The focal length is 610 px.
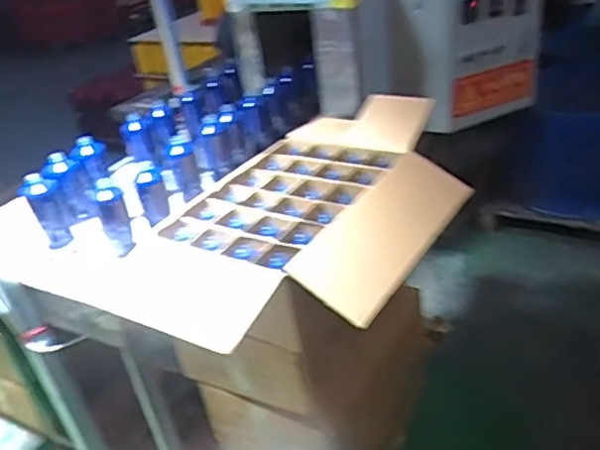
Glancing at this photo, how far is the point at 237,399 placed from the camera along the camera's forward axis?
4.564 feet

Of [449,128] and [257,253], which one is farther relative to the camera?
[449,128]

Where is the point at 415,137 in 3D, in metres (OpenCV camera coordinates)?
(0.298, -0.228, 1.585)

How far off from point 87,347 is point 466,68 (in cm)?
136.9

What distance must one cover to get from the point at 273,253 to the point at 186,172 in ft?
1.62

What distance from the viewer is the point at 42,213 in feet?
4.84

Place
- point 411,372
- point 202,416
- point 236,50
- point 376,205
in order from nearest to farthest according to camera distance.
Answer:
point 376,205 < point 202,416 < point 411,372 < point 236,50

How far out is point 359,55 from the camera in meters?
1.81

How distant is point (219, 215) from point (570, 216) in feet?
5.43

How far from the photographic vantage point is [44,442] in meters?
1.80

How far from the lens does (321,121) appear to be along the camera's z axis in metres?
1.71

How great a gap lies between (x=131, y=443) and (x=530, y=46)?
174.5 cm

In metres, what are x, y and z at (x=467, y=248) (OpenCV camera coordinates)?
(0.667, 0.093, 2.431)

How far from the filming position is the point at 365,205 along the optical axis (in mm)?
1305

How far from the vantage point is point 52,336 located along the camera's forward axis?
1391 mm

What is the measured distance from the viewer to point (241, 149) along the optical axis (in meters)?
1.75

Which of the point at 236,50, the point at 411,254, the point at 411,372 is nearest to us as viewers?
the point at 411,254

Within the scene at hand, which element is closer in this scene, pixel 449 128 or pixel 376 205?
pixel 376 205

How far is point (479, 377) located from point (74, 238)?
127.7 centimetres

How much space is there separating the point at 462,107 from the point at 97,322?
4.566 ft

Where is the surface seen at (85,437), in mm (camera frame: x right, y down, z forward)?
(-550, 547, 1571)

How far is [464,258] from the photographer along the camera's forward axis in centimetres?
240.9

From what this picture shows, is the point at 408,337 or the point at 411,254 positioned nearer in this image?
the point at 411,254
